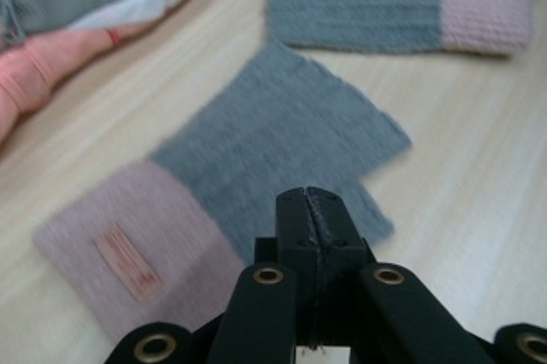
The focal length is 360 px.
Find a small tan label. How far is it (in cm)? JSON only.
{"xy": [124, 258], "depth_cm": 15.1}
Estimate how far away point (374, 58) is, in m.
0.21
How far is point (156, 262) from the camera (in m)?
0.15
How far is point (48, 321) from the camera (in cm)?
13.9
